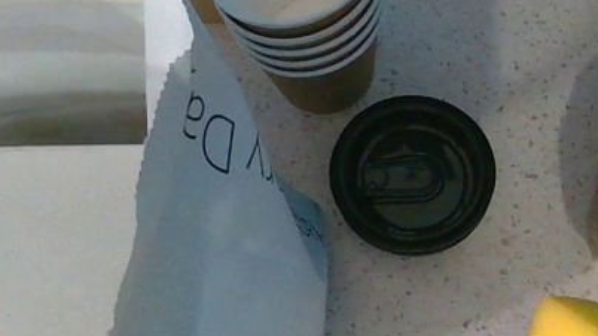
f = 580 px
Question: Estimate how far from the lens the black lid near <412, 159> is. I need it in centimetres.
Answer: Somewhere near 34.2cm.

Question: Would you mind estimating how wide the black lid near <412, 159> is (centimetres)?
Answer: Probably around 8.9cm.

